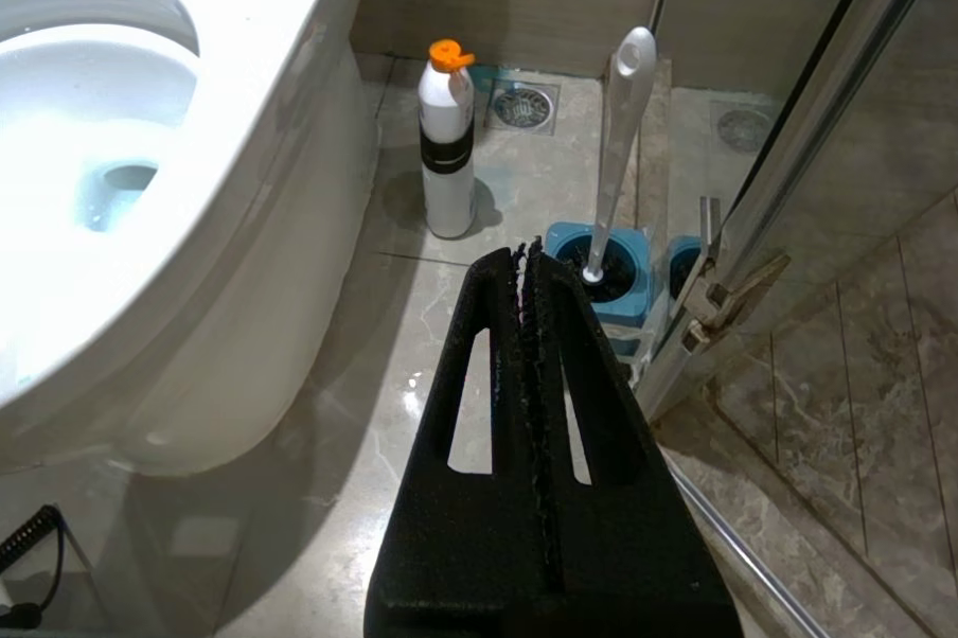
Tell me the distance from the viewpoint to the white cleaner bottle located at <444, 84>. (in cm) 68
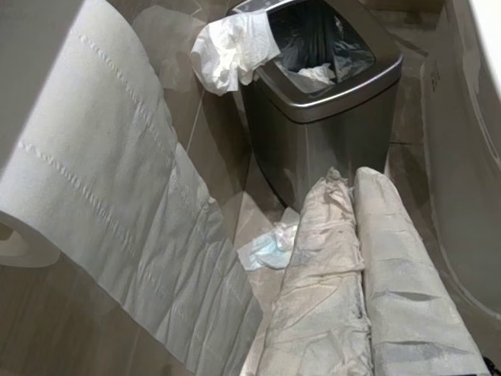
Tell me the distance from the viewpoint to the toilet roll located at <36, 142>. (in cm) 18
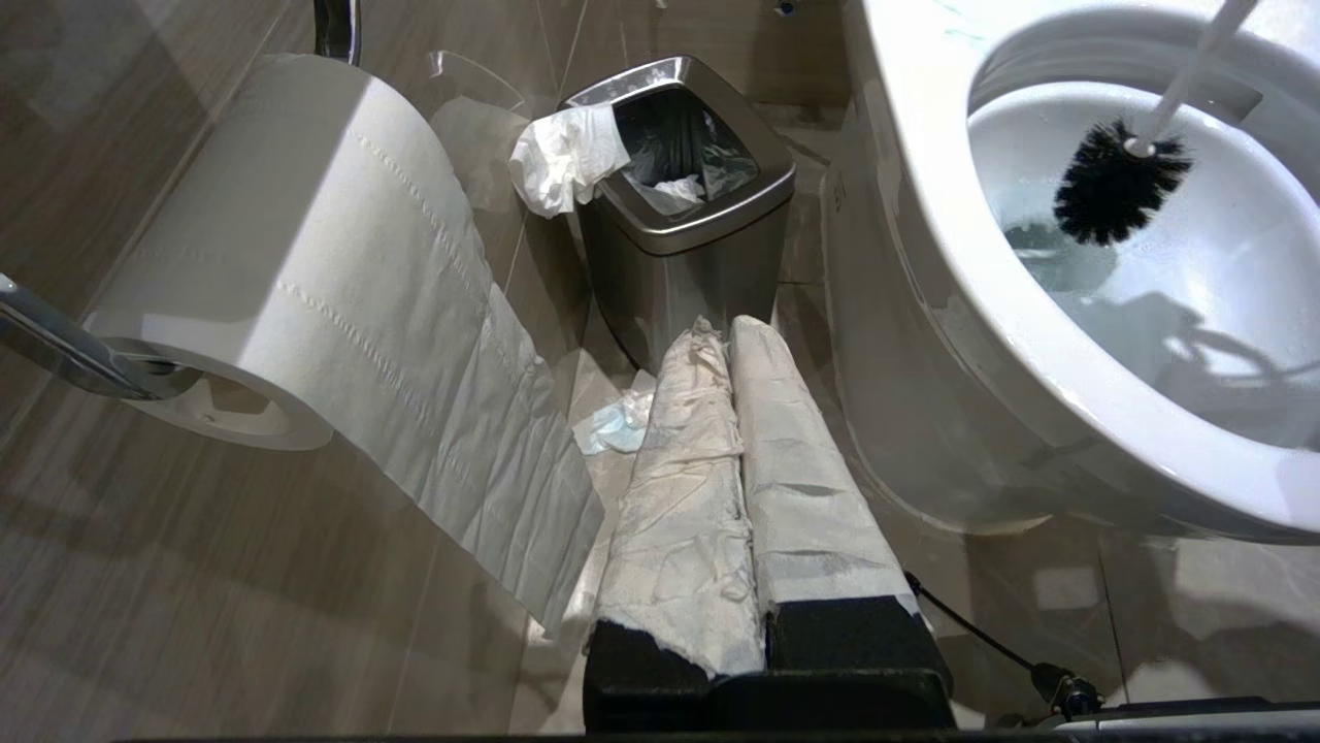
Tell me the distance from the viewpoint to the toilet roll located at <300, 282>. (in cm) 18
